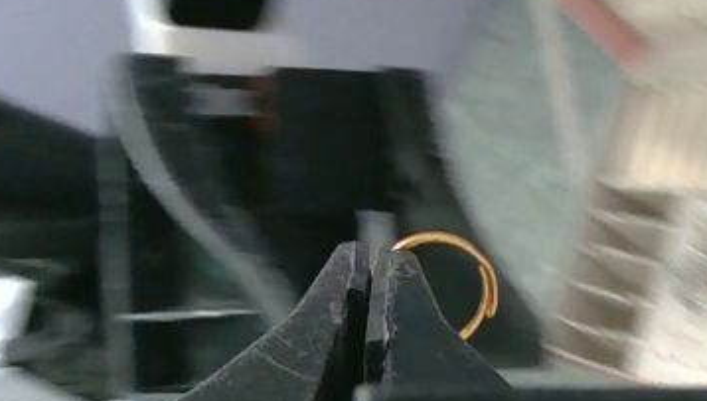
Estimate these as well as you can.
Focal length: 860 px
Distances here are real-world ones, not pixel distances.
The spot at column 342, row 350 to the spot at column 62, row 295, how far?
Looks like 29.7 cm.
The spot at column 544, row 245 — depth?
I'd say 62.0 cm.
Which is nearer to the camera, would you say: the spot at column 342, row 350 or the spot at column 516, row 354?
The nearer one is the spot at column 342, row 350.
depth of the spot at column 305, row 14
Roughly 76.3 cm.
